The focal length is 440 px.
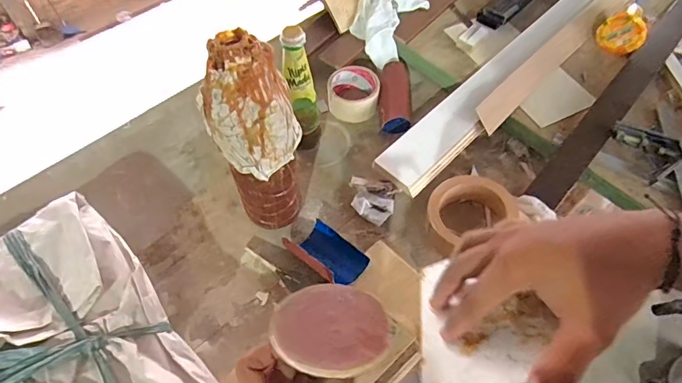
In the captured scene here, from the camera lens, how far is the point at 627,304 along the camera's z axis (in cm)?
25.5

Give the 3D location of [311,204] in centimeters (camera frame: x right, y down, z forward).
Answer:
(-4.6, 2.0, 68.1)

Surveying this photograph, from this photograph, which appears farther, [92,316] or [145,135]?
[145,135]

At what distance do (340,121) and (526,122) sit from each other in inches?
11.97

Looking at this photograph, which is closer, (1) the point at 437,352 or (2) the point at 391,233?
(1) the point at 437,352

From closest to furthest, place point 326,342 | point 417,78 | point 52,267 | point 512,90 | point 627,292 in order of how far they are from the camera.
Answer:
point 627,292 < point 326,342 < point 52,267 < point 512,90 < point 417,78

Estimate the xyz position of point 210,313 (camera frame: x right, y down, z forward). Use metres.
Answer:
(-0.175, 0.163, 0.593)

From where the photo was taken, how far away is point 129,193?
68.3 cm

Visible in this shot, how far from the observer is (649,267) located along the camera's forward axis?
26.0cm

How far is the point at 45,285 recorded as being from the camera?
504 mm

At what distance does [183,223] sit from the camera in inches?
26.19

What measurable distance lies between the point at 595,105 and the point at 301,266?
0.519 metres

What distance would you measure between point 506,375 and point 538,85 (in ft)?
1.953

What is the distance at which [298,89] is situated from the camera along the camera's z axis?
0.628m

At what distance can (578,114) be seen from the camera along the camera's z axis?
69.2cm

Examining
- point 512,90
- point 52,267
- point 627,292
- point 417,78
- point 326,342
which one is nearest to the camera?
point 627,292

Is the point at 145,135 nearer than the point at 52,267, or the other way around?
the point at 52,267

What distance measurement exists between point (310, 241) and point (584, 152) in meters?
0.436

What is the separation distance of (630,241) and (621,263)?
15mm

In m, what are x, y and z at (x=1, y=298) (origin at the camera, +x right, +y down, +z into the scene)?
(-0.386, 0.122, 0.505)

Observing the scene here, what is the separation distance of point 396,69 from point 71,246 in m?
0.553

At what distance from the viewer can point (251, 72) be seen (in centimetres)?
42.2

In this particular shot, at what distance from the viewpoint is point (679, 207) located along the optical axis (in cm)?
61.5
